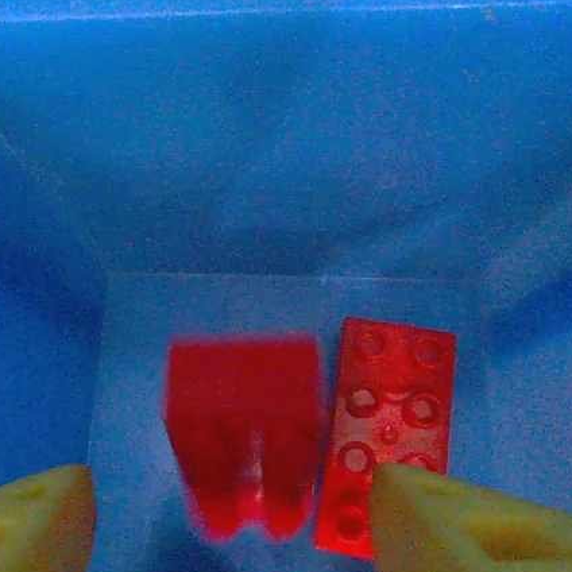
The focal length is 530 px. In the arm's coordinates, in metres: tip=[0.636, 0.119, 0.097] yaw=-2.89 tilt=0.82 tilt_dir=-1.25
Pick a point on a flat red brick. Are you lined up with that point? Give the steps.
Flat red brick: pixel (390, 425)
Going straight down, the gripper lands at: (248, 493)
Gap right in the image ≈ 0.040 m
Gap up in the image ≈ 0.016 m
Image right, in the arm's axes = (cos(yaw), sin(yaw)) = (cos(-2.89), sin(-2.89)) = (-0.969, -0.249)
Image up, in the arm's axes = (-sin(yaw), cos(yaw)) = (0.249, -0.969)
Move = gap right × image right + gap up × image up = 0.040 × (-0.969, -0.249) + 0.016 × (0.249, -0.969) = (-0.035, -0.025) m
New position = tip + move = (0.636, 0.119) + (-0.035, -0.025) = (0.601, 0.094) m
Distance to move = √((-0.035)² + (-0.025)²) = 0.043 m
Lined up (within 0.02 m)? 0.043 ≥ 0.02, so no
